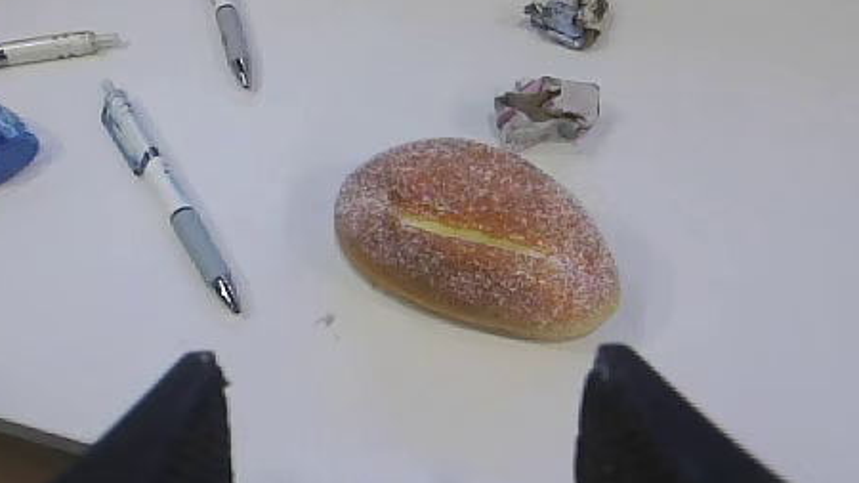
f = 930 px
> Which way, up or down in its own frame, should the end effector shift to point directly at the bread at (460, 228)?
down
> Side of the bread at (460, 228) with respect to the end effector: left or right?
right
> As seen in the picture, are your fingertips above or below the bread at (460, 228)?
below
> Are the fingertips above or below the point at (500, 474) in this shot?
above
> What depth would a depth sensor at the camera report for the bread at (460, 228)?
around 34 centimeters
